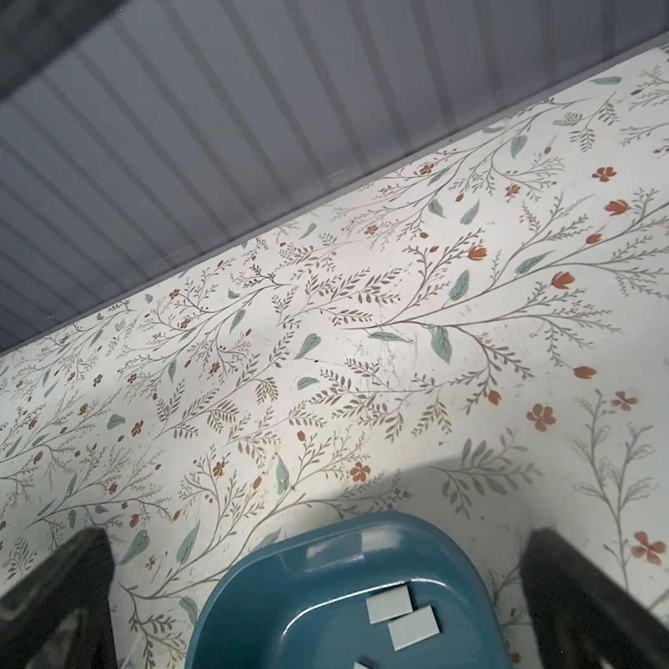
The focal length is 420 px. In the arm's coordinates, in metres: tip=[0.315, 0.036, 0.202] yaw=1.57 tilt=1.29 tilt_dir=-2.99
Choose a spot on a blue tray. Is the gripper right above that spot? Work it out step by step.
Blue tray: pixel (258, 629)
Spot straight below the gripper: (485, 664)
Gap right in the picture ≈ -0.126 m
Gap up in the picture ≈ 0.022 m
Picture right, in the arm's axes = (cos(yaw), sin(yaw)) = (cos(1.57), sin(1.57)) = (0.001, 1.000)
Picture up, in the arm's axes = (-sin(yaw), cos(yaw)) = (-1.000, 0.001)
Move = gap right × picture right + gap up × picture up = -0.126 × (0.001, 1.000) + 0.022 × (-1.000, 0.001) = (-0.022, -0.126) m
Goal = tip + move = (0.315, 0.036) + (-0.022, -0.126) = (0.293, -0.090) m
Length of the move = √((-0.022)² + (-0.126)²) = 0.128 m
Lined up (within 0.02 m)? 0.128 ≥ 0.02, so no
